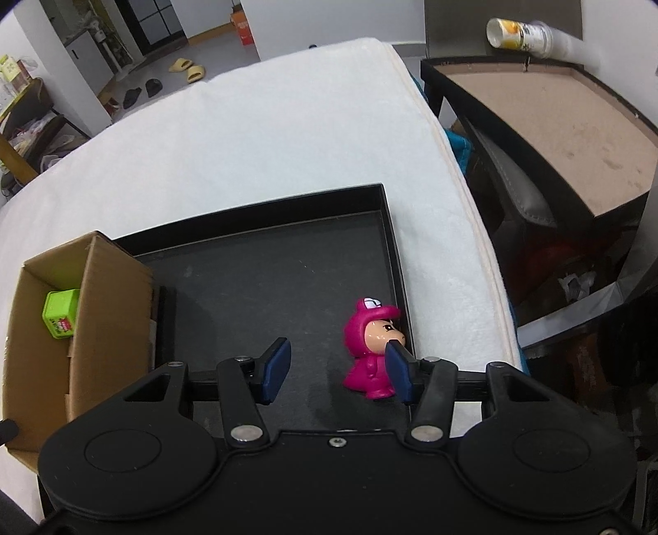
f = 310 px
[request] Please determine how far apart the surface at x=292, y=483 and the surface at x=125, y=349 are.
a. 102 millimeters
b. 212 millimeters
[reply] b.
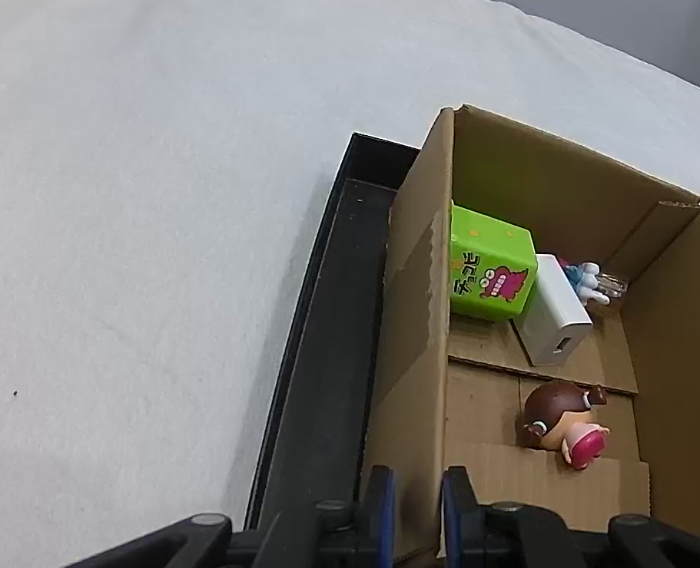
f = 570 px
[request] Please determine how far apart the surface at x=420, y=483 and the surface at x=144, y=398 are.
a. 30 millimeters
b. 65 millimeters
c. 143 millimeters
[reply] c.
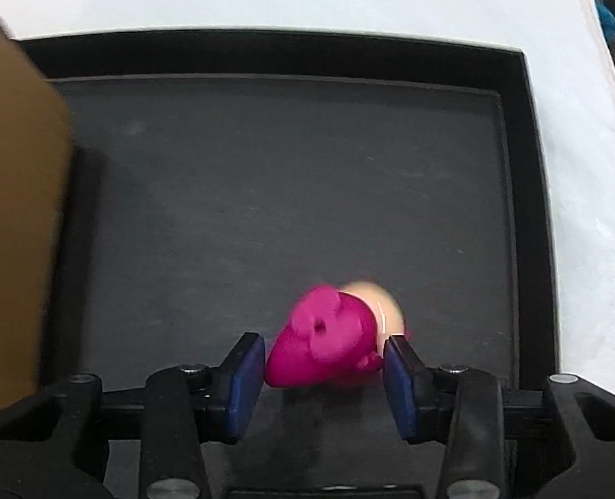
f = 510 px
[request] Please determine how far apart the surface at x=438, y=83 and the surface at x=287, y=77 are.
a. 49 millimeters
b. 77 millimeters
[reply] b.
